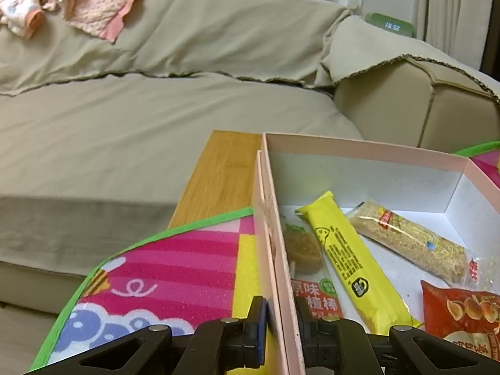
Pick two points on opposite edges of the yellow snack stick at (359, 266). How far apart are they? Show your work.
Physical size ≈ 2.7 cm
Opposite edges: (339, 280), (373, 257)
Size in the image = √((373 − 339)² + (280 − 257)²) = 41 px
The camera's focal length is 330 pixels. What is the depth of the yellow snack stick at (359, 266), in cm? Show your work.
Distance from the camera = focal length × physical size / size in the image = 330 × 2.7 / 41 = 21.7 cm
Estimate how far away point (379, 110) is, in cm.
56.4
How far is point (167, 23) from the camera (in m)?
0.80
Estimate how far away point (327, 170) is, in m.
0.26
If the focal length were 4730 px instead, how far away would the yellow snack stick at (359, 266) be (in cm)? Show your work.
Distance from the camera = focal length × physical size / size in the image = 4730 × 2.7 / 41 = 311.5 cm
